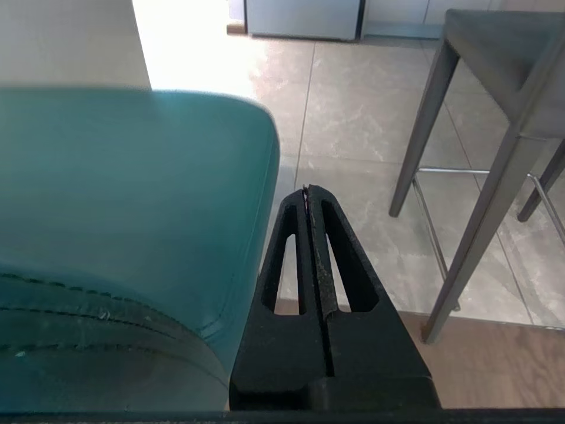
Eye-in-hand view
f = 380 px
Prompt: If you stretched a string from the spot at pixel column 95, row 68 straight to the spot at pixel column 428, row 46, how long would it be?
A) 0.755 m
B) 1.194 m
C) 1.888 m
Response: C

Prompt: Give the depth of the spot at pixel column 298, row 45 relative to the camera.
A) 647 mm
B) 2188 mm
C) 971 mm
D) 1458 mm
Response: B

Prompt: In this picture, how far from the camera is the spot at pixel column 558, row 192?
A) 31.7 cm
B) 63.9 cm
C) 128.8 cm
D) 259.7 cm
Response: C

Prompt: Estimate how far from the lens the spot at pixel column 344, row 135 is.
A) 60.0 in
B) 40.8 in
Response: A

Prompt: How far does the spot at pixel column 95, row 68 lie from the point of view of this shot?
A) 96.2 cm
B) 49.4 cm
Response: A

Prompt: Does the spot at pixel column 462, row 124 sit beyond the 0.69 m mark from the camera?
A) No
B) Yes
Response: B

